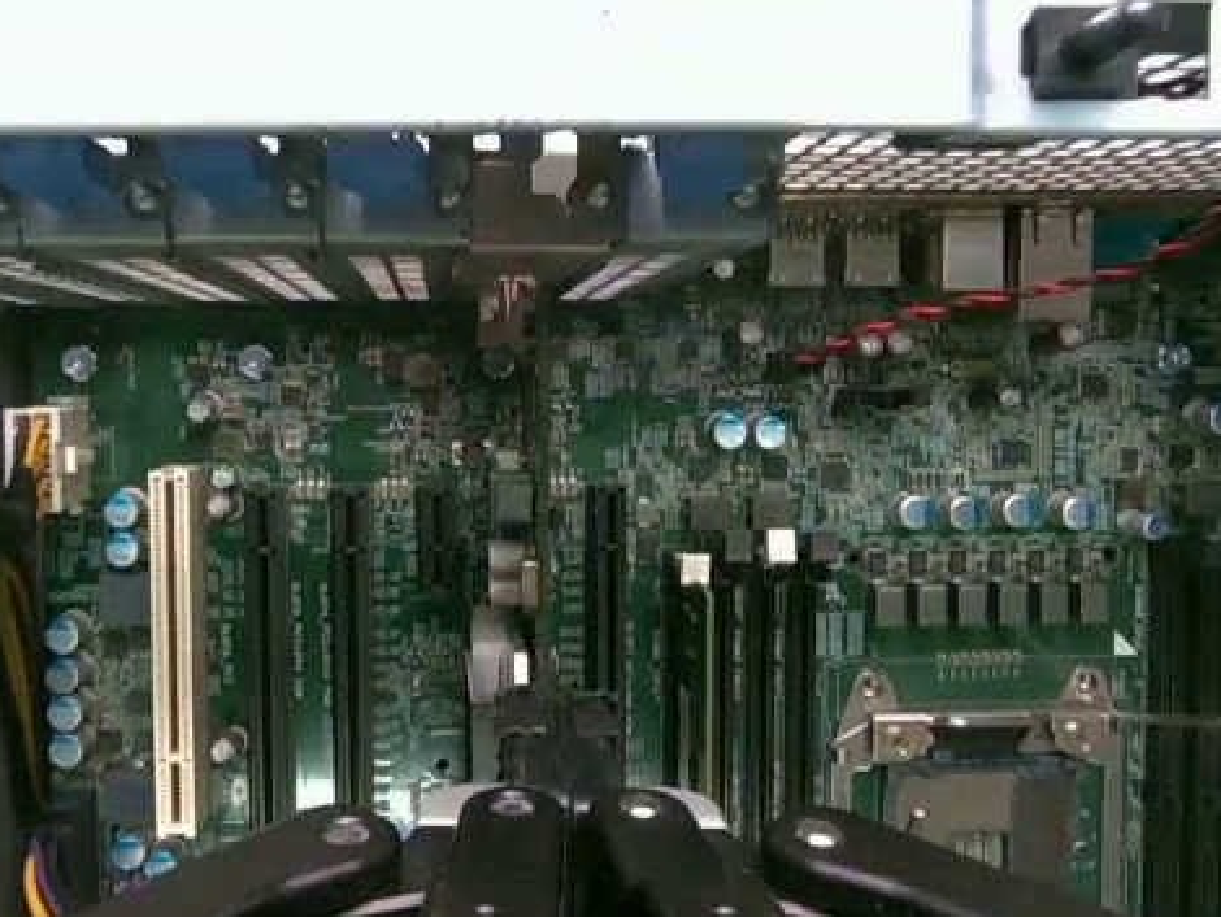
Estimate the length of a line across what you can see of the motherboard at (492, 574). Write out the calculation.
Actual span ~ 27.7 cm
Endpoints: (42, 564), (1156, 590)
Span in pixels = sqrt((1156 - 42)**2 + (590 - 564)**2) = 1114 px
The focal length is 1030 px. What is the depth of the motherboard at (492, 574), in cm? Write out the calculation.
Depth = focal length * actual span / span in pixels = 1030 * 27.7 / 1114 = 25.6 cm
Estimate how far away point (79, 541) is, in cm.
24.4
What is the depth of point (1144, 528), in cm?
24.9
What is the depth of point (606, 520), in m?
0.241
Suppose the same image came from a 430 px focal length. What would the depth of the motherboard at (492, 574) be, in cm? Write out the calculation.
Depth = focal length * actual span / span in pixels = 430 * 27.7 / 1114 = 10.7 cm
